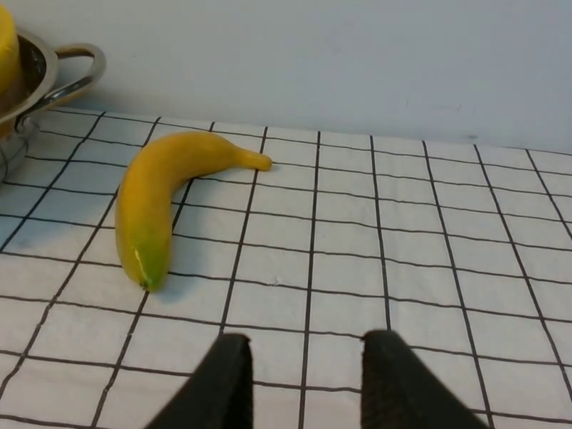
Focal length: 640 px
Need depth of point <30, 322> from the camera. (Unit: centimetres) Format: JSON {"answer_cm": 36}
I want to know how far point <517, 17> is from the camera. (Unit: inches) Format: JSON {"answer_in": 21}
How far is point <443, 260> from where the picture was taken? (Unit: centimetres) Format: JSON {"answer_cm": 44}
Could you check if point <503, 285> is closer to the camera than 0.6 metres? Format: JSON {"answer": true}
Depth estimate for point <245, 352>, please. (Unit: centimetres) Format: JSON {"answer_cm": 11}
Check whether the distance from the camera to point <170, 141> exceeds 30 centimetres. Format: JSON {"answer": true}
